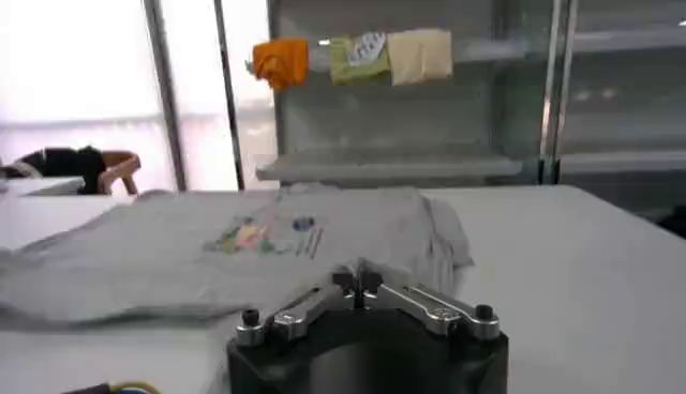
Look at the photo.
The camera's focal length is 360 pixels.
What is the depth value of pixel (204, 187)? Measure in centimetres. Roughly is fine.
200
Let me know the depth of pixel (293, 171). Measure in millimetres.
1238
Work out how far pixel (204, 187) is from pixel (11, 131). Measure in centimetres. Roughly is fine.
124
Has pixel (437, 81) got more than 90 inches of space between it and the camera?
No
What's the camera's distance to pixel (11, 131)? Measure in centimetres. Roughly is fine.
210
